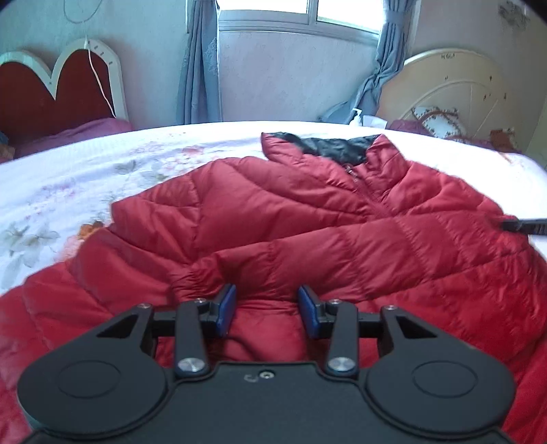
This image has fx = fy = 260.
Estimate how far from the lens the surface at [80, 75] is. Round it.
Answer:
I'd say 77 cm.
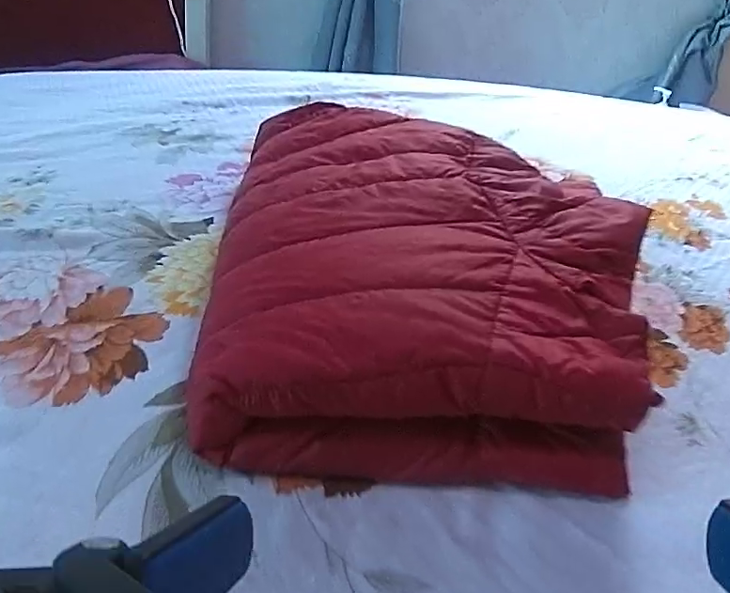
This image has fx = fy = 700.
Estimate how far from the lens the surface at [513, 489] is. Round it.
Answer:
I'd say 30 cm.
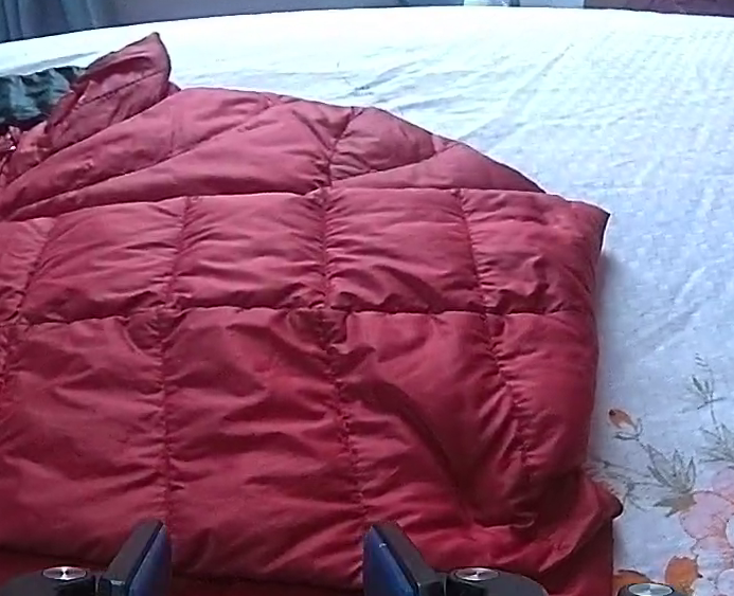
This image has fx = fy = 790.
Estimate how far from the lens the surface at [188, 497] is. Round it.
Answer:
I'd say 20 cm.
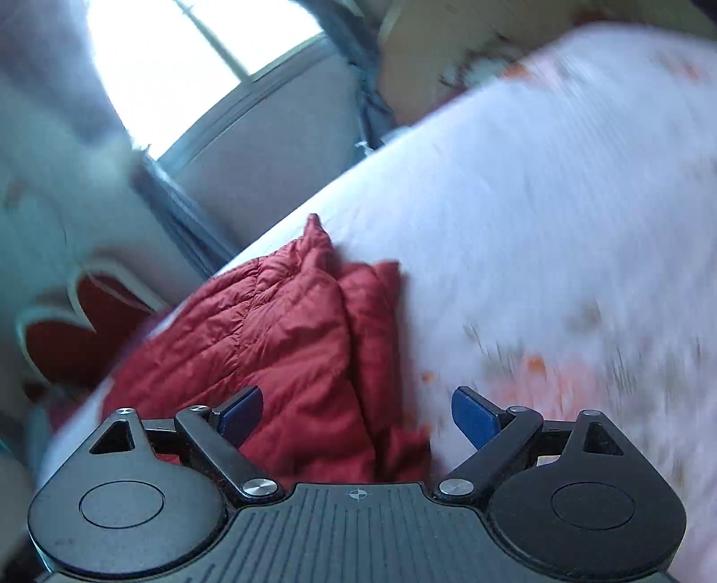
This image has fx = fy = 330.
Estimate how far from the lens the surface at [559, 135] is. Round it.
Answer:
I'd say 18 cm.
